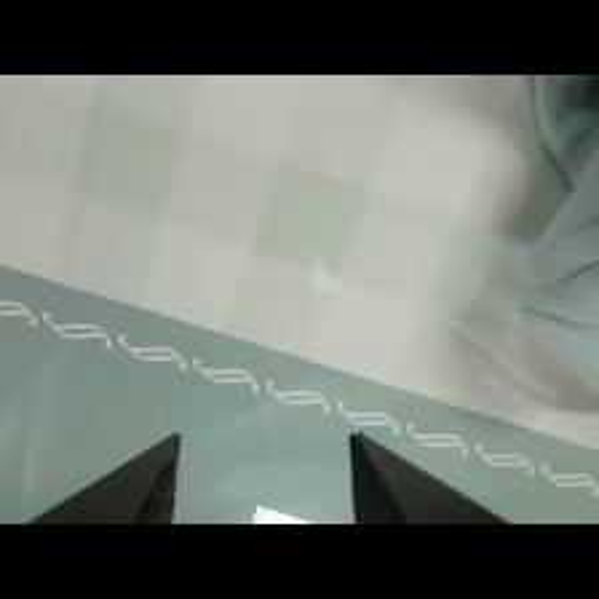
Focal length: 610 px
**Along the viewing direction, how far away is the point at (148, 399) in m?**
0.295 meters

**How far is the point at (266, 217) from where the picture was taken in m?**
0.264 meters

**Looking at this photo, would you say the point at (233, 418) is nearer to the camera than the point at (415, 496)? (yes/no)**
no

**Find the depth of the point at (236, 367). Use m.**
0.289 meters

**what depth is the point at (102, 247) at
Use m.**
0.270 meters

